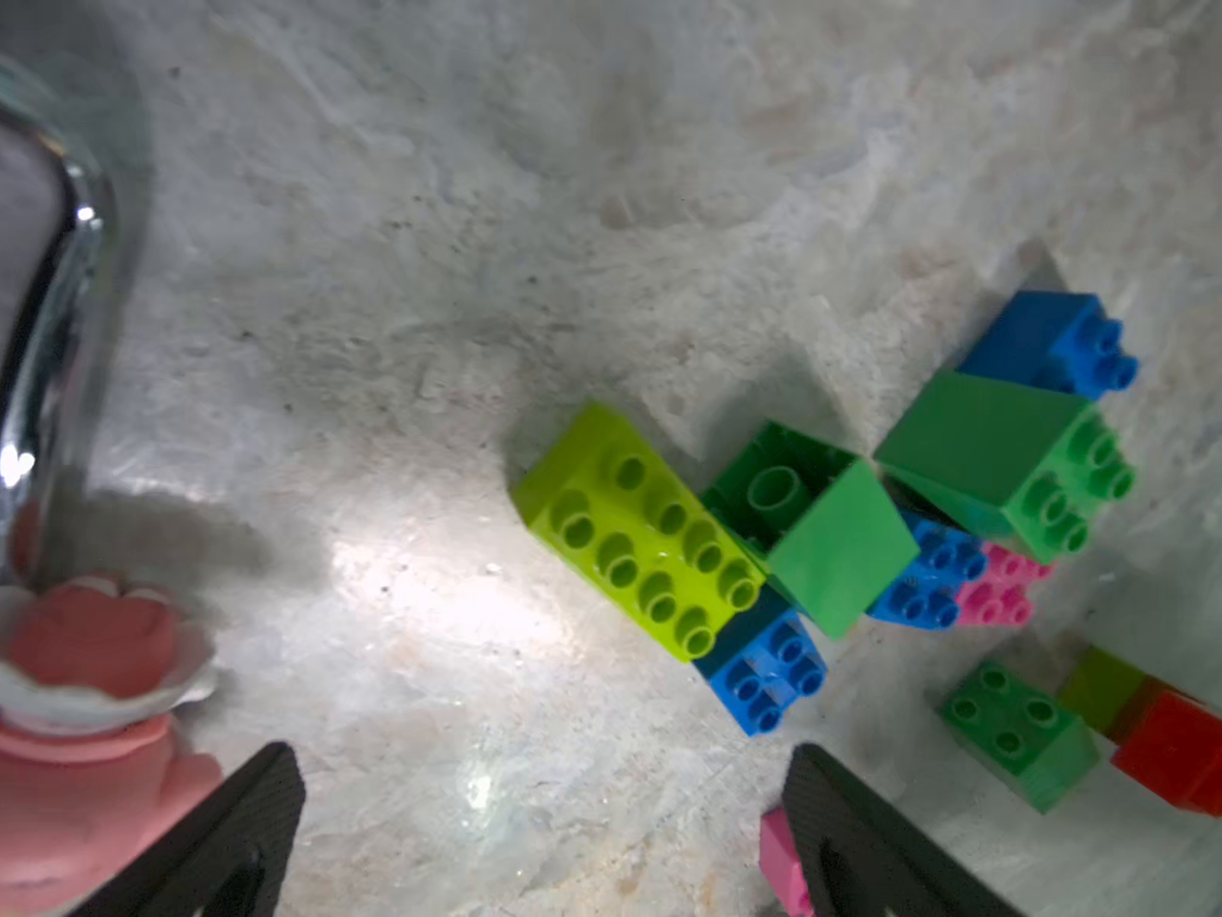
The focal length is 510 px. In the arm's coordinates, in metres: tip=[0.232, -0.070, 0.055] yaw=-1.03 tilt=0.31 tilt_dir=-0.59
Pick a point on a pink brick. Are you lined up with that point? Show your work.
Pink brick: at (777, 864)
Where the gripper would land: (492, 608)
Offset right in the picture ≈ 0.111 m
Offset up in the picture ≈ -0.131 m
Picture right, in the arm's axes = (cos(yaw), sin(yaw)) = (cos(-1.03), sin(-1.03)) = (0.515, -0.857)
Picture up, in the arm's axes = (-sin(yaw), cos(yaw)) = (0.857, 0.515)
Move = offset right × picture right + offset up × picture up = 0.111 × (0.515, -0.857) + (-0.131) × (0.857, 0.515) = (-0.055, -0.163) m
New position = tip + move = (0.232, -0.070) + (-0.055, -0.163) = (0.177, -0.233) m
Distance to move = √((-0.055)² + (-0.163)²) = 0.172 m
Lined up (within 0.02 m)? 0.172 ≥ 0.02, so no
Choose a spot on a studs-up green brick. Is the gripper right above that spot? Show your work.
Studs-up green brick: at (599, 498)
Where the gripper would land: (492, 608)
Offset right in the picture ≈ 0.022 m
Offset up in the picture ≈ 0.035 m
Picture right, in the arm's axes = (cos(yaw), sin(yaw)) = (cos(-1.03), sin(-1.03)) = (0.515, -0.857)
Picture up, in the arm's axes = (-sin(yaw), cos(yaw)) = (0.857, 0.515)
Move = offset right × picture right + offset up × picture up = 0.022 × (0.515, -0.857) + 0.035 × (0.857, 0.515) = (0.041, -0.001) m
New position = tip + move = (0.232, -0.070) + (0.041, -0.001) = (0.273, -0.071) m
Distance to move = √(0.041² + (-0.001)²) = 0.041 m
Lined up (within 0.02 m)? 0.041 ≥ 0.02, so no
